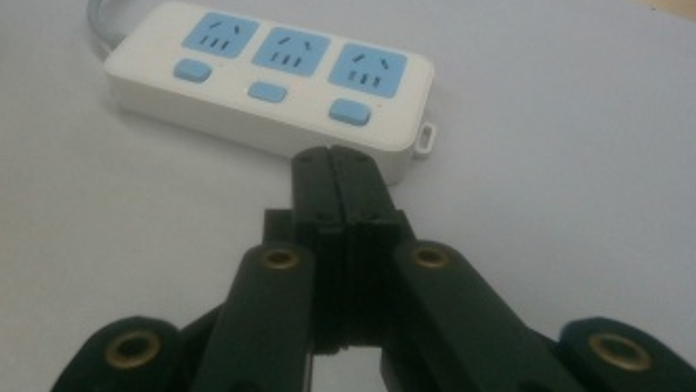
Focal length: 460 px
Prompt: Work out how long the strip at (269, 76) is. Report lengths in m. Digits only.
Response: 0.174

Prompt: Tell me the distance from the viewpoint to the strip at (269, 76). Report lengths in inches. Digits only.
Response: 9.1

